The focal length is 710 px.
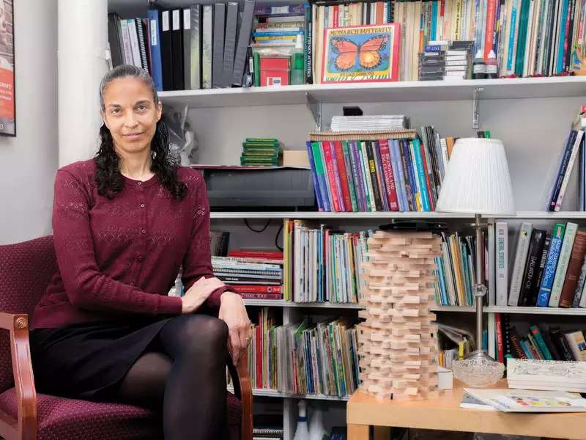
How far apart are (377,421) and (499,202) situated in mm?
724

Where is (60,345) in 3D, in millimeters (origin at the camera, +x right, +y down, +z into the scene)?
(-562, 304, 1717)

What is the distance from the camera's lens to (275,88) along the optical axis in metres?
2.58

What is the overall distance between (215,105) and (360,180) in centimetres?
76

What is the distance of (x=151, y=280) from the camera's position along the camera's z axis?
1855 millimetres

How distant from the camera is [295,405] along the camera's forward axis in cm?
272

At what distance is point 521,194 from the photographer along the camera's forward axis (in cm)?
269

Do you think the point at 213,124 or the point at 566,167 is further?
the point at 213,124

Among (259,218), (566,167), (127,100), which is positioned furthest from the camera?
(259,218)

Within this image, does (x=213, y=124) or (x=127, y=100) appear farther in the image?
(x=213, y=124)

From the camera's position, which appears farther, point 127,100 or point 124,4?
point 124,4

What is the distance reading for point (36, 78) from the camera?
8.52 feet

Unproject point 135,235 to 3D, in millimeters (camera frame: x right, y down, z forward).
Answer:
(-404, 40, 1818)

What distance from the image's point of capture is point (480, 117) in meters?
2.73

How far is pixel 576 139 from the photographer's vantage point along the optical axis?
2387mm

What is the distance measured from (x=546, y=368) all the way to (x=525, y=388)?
0.25 feet

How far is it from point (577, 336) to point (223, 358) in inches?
56.4

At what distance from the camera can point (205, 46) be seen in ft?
8.82

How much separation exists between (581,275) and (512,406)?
0.92 metres

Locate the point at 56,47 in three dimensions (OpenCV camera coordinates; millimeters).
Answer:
(-905, -661, 2721)

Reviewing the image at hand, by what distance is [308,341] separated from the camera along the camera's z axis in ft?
8.38

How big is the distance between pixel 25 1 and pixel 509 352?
2119 millimetres

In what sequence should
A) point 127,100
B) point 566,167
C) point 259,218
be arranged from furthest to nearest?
point 259,218, point 566,167, point 127,100
